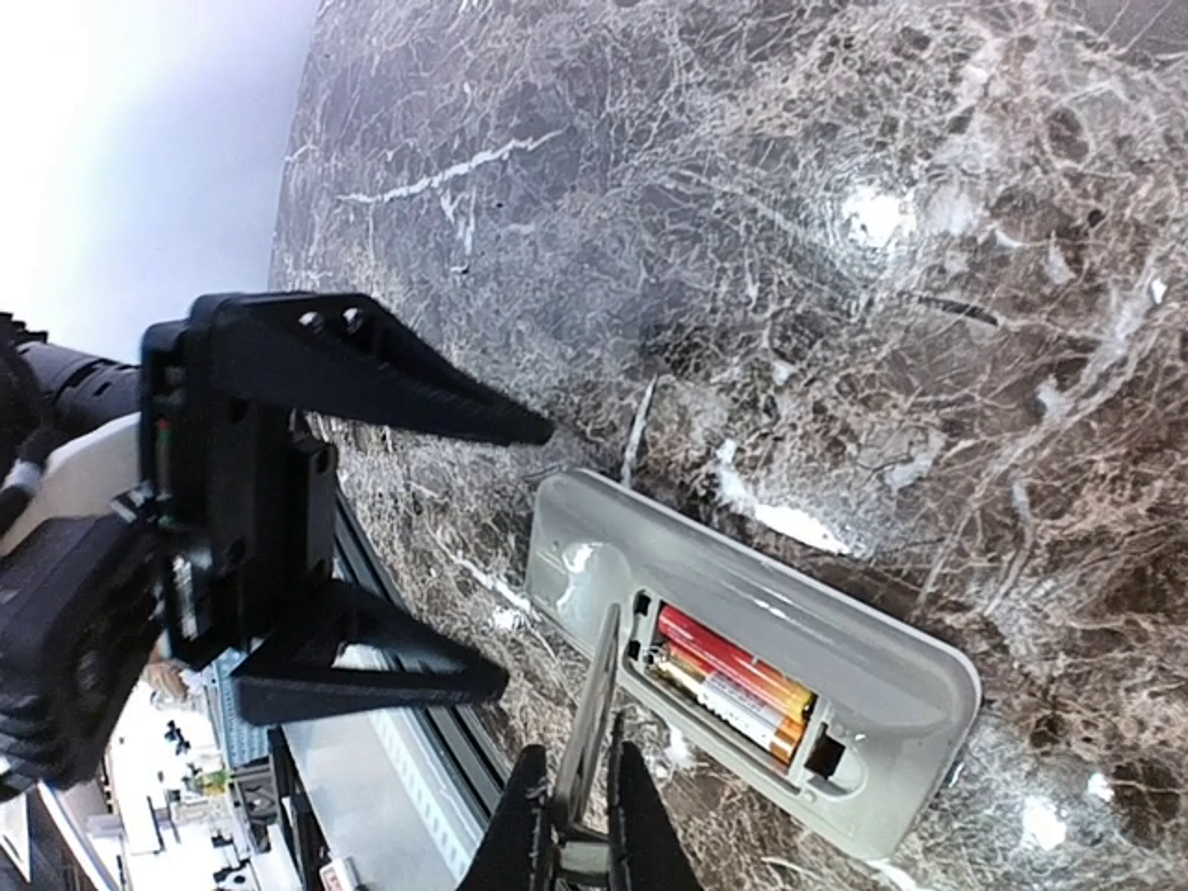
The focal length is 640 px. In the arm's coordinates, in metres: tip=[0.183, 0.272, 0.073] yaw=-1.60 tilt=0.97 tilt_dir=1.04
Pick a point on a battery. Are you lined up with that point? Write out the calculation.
Battery: at (773, 732)
Where the gripper would land if it went straight down: (751, 693)
Gap right in the image ≈ 0.006 m
Gap up in the image ≈ -0.007 m
Image right, in the arm's axes = (cos(yaw), sin(yaw)) = (cos(-1.60), sin(-1.60)) = (-0.029, -1.000)
Image up, in the arm's axes = (-sin(yaw), cos(yaw)) = (1.000, -0.029)
Move = gap right * image right + gap up * image up = 0.006 * (-0.029, -1.000) + (-0.007) * (1.000, -0.029) = (-0.007, -0.006) m
Target = tip + move = (0.183, 0.272) + (-0.007, -0.006) = (0.176, 0.266) m
Length of the move = sqrt((-0.007)^2 + (-0.006)^2) = 0.009 m
Lined up (within 0.02 m)? 0.009 < 0.02, so yes
